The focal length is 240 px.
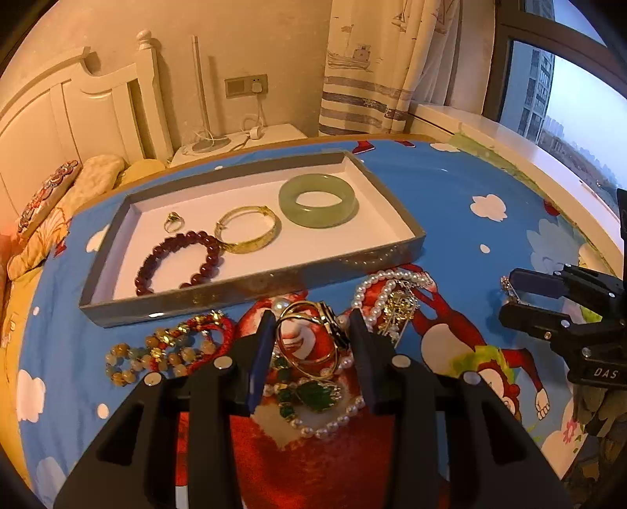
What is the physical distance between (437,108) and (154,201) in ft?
2.196

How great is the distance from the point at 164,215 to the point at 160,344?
0.562 ft

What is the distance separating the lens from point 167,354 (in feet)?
0.439

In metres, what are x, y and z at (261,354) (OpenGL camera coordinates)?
(-0.020, -0.039, -0.090)

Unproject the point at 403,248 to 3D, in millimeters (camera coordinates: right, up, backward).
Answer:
(70, 8, -179)

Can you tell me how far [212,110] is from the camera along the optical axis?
0.797 metres

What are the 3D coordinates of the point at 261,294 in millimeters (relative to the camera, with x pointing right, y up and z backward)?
(-36, -26, -168)

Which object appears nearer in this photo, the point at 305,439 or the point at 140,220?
the point at 305,439

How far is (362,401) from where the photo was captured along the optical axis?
12.2cm

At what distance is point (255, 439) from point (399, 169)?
35.6 centimetres

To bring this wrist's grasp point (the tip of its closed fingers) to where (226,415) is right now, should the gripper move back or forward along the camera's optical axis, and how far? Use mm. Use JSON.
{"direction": "back", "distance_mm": 71}

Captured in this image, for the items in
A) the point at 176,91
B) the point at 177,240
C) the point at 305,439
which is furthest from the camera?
the point at 176,91

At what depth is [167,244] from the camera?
195mm

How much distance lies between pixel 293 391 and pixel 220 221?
17.0cm

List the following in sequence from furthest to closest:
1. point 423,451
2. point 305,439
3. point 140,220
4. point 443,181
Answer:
point 443,181 > point 140,220 > point 305,439 > point 423,451

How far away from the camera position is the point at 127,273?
0.603 feet

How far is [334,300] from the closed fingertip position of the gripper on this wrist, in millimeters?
47

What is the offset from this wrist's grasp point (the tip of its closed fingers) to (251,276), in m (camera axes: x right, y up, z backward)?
(-0.038, 0.023, -0.020)

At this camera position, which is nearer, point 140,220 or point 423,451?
point 423,451

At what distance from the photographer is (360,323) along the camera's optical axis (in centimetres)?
10.6

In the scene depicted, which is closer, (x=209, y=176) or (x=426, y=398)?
(x=426, y=398)

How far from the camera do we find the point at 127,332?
0.478 ft

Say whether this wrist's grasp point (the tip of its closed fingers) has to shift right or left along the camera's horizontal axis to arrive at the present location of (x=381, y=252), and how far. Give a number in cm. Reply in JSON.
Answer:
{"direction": "right", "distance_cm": 5.1}

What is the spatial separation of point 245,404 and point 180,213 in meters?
0.242

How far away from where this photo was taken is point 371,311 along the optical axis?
0.162 metres

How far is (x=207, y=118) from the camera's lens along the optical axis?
76.4 centimetres

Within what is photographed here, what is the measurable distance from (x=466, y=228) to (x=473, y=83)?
0.737 metres
